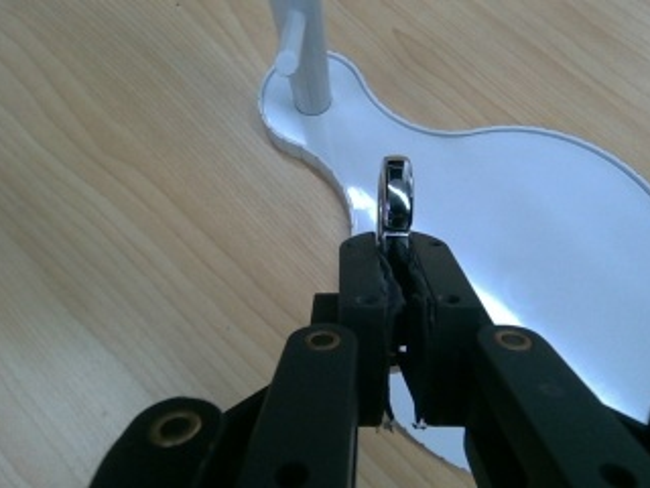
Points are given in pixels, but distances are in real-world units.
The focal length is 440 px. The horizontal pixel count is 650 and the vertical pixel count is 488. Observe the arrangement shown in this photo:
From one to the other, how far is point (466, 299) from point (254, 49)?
23.0 centimetres

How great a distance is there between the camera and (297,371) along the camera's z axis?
0.066m

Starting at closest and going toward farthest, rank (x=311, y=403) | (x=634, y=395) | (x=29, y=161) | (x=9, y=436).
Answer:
(x=311, y=403), (x=634, y=395), (x=9, y=436), (x=29, y=161)

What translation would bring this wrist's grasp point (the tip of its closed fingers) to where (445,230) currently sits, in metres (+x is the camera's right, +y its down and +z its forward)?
(0.044, -0.013, 0.104)

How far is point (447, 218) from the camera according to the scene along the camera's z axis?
0.710ft

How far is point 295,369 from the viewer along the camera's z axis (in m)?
0.066

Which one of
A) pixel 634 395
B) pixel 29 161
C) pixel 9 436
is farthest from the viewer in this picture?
pixel 29 161

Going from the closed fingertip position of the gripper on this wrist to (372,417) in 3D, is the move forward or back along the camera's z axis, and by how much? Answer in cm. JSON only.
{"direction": "back", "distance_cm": 3.3}

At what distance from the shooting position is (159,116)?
0.839 feet

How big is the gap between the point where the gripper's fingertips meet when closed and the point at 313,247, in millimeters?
121

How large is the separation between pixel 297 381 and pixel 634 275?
0.678ft

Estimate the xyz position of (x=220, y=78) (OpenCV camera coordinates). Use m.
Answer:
(-0.060, -0.096, 0.258)

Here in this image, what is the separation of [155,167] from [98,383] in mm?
115

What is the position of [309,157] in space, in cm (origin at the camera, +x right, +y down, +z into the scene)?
(-0.8, -4.6, 23.4)

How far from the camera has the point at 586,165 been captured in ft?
0.709

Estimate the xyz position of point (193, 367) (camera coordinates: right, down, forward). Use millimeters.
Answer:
(-64, 61, 222)

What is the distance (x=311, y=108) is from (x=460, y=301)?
0.568 ft

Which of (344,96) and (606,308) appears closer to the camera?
(606,308)

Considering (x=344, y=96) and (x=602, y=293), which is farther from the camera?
(x=344, y=96)

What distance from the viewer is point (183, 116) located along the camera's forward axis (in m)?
0.255

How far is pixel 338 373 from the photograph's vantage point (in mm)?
65

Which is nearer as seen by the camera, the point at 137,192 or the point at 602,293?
the point at 602,293

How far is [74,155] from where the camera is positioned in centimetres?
25.5

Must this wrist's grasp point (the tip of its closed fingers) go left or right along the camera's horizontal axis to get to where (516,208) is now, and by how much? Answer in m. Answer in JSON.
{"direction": "right", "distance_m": 0.080}

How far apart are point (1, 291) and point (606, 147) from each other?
0.331 metres

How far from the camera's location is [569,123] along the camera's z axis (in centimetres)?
23.5

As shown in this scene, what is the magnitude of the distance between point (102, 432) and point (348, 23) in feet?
0.839
